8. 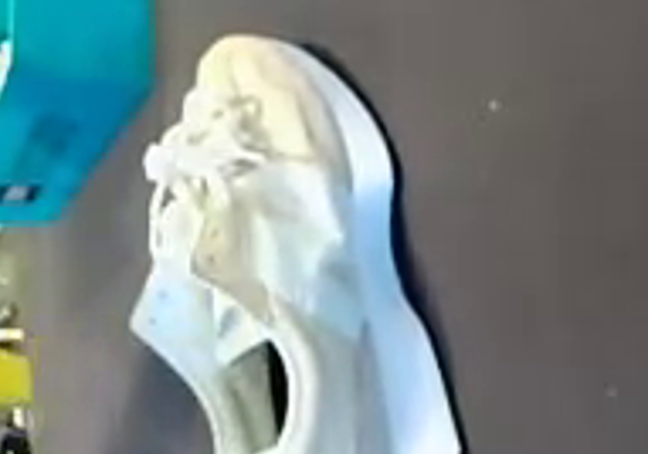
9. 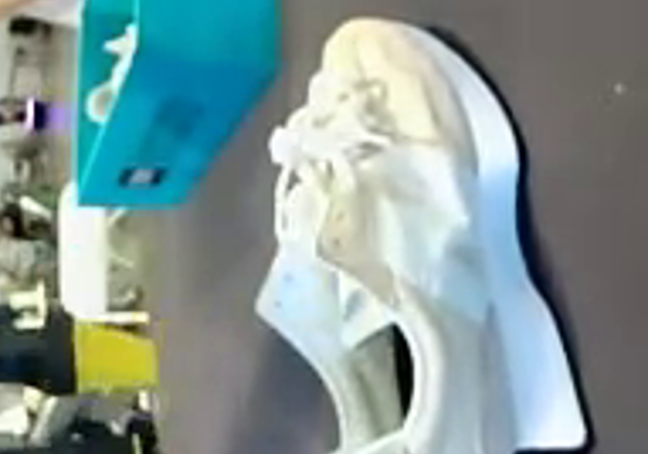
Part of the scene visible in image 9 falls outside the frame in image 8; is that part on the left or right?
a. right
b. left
b
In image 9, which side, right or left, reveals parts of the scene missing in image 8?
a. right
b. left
b
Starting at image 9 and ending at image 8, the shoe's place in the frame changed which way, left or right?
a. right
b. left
b
